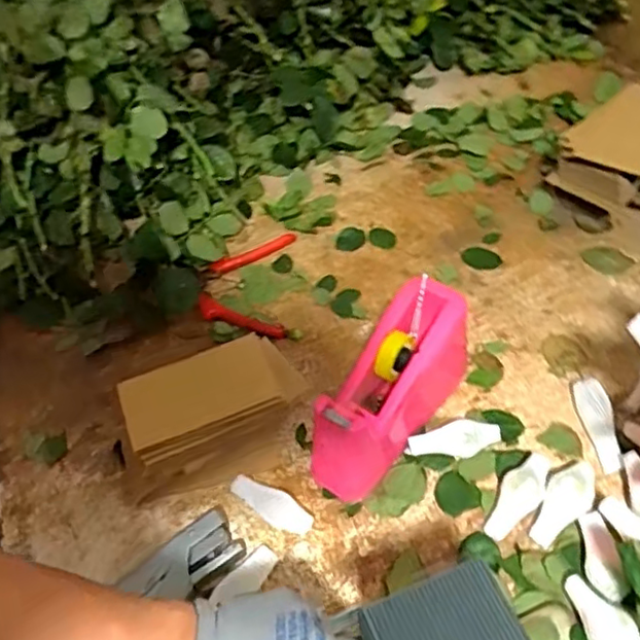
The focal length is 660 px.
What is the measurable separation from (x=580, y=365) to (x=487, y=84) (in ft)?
1.748

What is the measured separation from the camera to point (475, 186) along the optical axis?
856 millimetres

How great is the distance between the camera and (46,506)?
629 mm

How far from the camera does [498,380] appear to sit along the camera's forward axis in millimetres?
686

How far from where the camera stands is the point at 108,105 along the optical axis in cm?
80.9

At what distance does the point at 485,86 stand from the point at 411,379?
1.998ft

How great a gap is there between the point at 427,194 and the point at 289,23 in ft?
1.602

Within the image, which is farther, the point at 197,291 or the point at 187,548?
the point at 197,291

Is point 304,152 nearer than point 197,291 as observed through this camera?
No

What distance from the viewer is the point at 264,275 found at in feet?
2.615

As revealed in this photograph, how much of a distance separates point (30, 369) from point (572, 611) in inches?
23.67

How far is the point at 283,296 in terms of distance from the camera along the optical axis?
0.765 m

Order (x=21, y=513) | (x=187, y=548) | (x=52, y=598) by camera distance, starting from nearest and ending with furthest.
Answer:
(x=52, y=598)
(x=187, y=548)
(x=21, y=513)

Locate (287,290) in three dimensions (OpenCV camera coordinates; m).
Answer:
(-0.038, -0.034, 0.771)

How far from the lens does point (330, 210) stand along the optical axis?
851 mm

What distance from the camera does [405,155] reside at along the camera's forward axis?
914mm

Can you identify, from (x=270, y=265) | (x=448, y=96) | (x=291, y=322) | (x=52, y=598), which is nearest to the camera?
(x=52, y=598)

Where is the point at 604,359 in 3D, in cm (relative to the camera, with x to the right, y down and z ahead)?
(29.7, 4.1, 68.9)

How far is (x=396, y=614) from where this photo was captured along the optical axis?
393 millimetres

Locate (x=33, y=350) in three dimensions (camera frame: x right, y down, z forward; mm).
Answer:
(-333, 35, 768)

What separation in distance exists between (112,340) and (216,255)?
0.160 m

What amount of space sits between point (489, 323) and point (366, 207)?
0.769 ft

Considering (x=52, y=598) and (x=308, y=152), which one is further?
(x=308, y=152)
